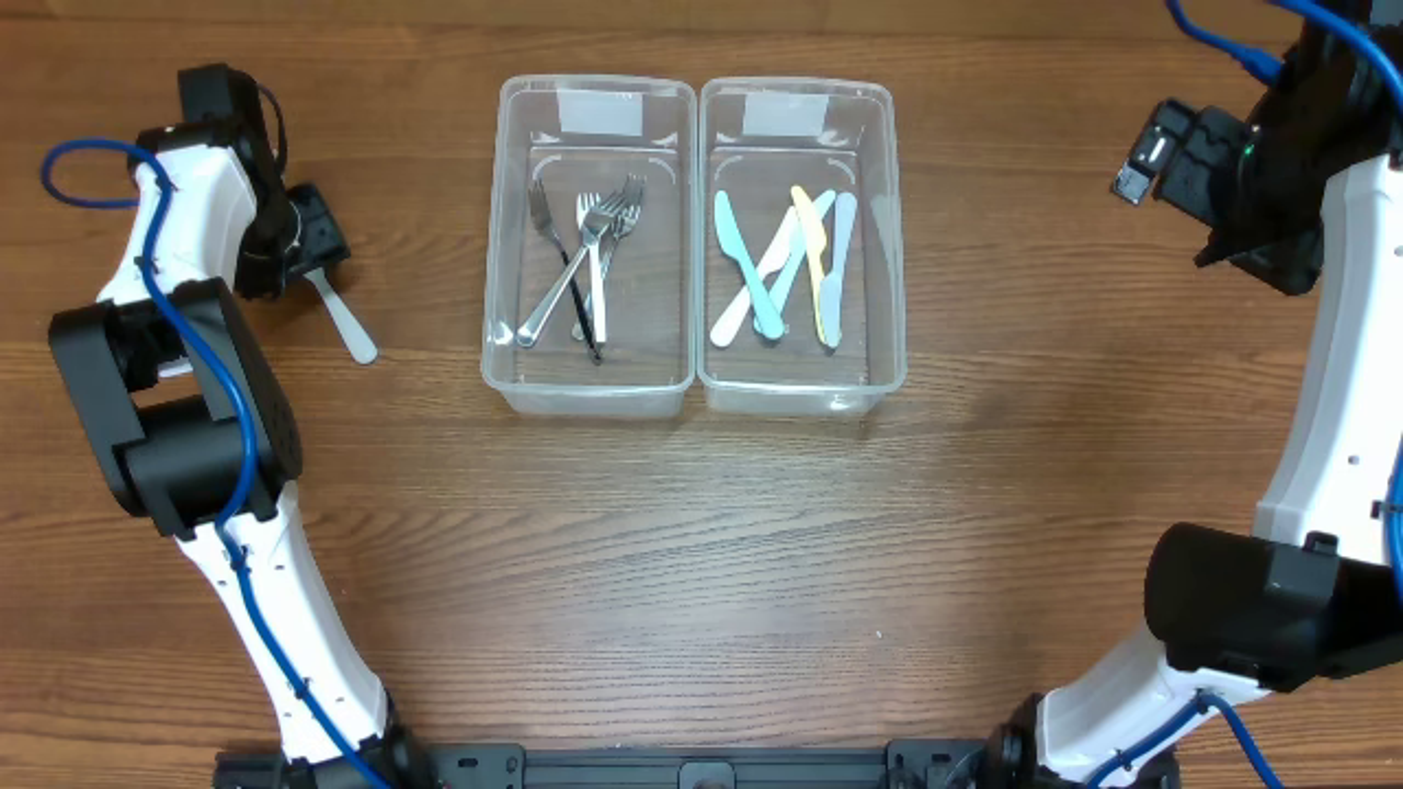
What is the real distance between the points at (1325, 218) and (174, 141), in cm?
70.2
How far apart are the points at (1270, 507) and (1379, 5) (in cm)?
25.9
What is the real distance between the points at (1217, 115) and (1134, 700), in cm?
36.0
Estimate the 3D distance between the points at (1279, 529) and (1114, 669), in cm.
18.9
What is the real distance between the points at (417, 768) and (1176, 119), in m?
0.67
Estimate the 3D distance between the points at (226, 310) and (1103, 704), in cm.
56.5
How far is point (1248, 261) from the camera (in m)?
0.64
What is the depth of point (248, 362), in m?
0.56
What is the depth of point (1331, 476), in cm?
43.9
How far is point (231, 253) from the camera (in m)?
0.65
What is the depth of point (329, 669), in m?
0.64
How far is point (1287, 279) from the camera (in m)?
0.64
